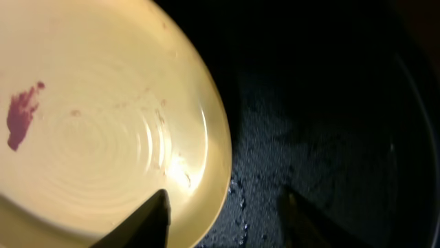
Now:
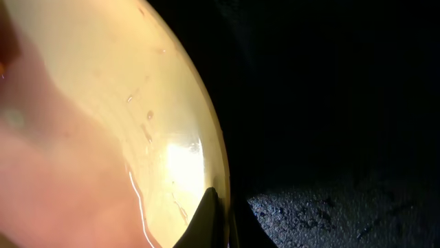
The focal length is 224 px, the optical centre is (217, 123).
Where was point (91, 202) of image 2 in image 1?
[106, 173]
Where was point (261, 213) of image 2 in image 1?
[242, 176]
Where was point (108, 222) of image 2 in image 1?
[120, 188]
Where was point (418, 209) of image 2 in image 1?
[341, 169]
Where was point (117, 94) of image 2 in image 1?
[137, 87]
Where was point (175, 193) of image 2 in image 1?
[179, 164]
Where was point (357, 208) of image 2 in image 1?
[305, 170]
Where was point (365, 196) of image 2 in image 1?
[311, 163]
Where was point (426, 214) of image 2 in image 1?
[345, 172]
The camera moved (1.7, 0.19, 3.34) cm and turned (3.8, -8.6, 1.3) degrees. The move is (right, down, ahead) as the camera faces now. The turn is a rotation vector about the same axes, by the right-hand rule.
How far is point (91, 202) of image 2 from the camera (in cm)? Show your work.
Match in image 1: (106, 173)
Lens distortion: small
Corrected for the turn = (106, 173) rotated by (-3.8, 8.6, -1.3) degrees = (145, 187)
Disparity in x = 145 - 91 = 54 px
Pixels from centre = 145 - 217 = -72 px
Depth = (focal length * move right - pixels from centre * move ahead) / disparity = (224 * 1.7 - (-72) * 3.34) / 54 = (380.8 - (-240.48)) / 54 = 621.28 / 54 = 11.5 cm
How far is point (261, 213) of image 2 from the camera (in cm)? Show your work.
Match in image 1: (242, 176)
Lens distortion: small
Corrected for the turn = (242, 176) rotated by (-3.8, 8.6, -1.3) degrees = (279, 193)
Disparity in y = 193 - 213 = -20 px
Pixels from centre = 193 - 123 = 70 px
Depth = (focal length * move down - pixels from centre * move ahead) / disparity = (224 * 0.19 - 70 * 3.34) / (-20) = (42.56 - 233.8) / (-20) = -191.24 / (-20) = 9.6 cm
